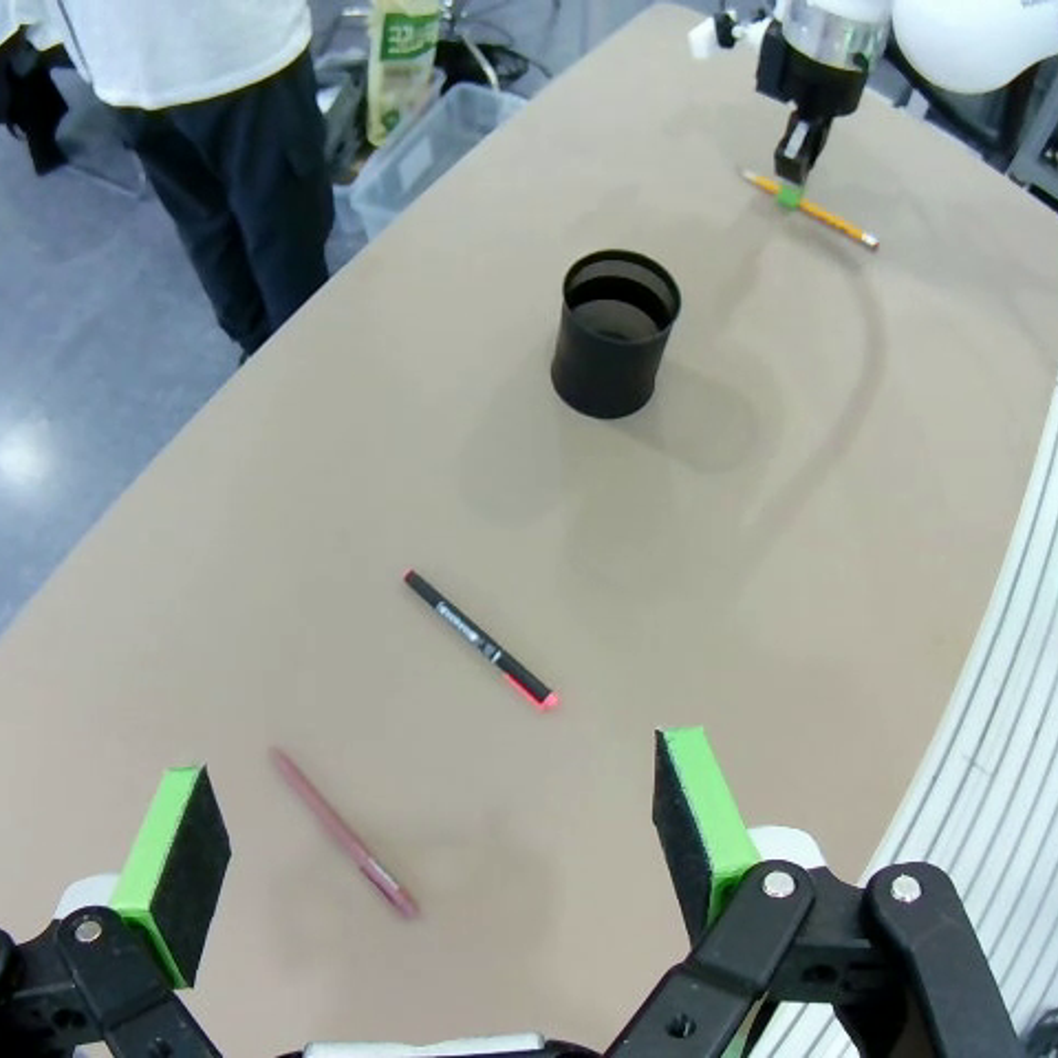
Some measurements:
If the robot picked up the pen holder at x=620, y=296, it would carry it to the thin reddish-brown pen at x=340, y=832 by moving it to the left in the frame.
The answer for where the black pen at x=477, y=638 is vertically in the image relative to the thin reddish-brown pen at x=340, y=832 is up.
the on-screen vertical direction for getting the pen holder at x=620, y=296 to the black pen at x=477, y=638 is down
